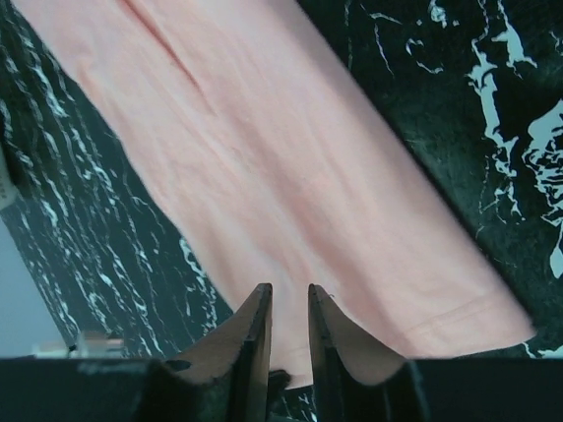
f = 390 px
L/R offset to the pink cloth at (255, 142) from the tips?
A. 1.0 inches to the right
B. 1.0 inches to the left
B

How far ahead of the fingertips is the pink cloth at (255, 142), measured along the gripper's pointing direction?
A. 5.7 inches
B. 11.0 inches
C. 2.9 inches
A

